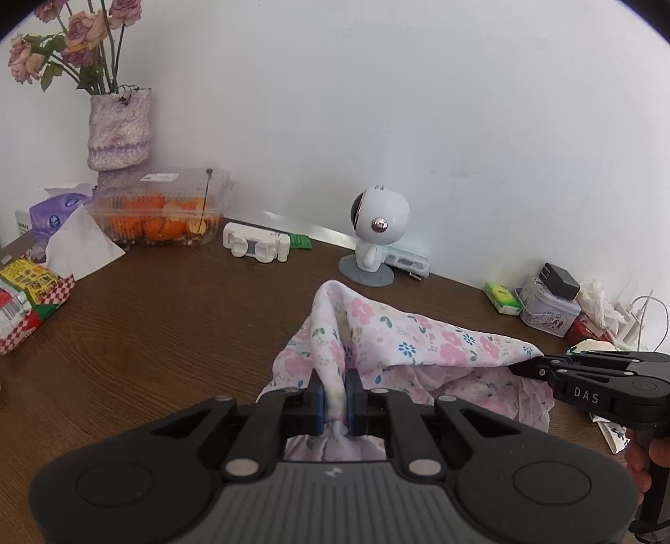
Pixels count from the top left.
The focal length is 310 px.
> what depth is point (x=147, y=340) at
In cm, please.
27.9 cm
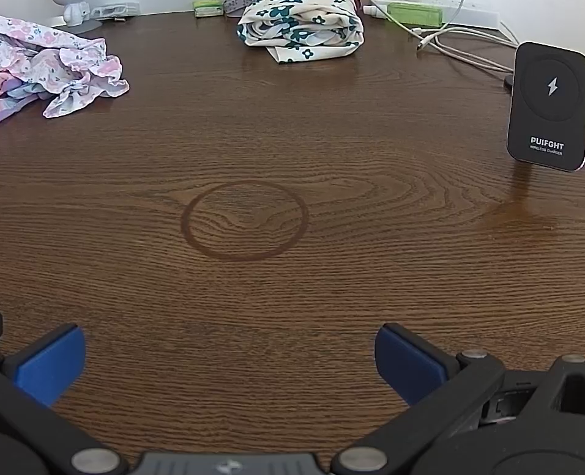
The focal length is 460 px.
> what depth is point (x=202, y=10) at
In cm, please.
68.4 cm
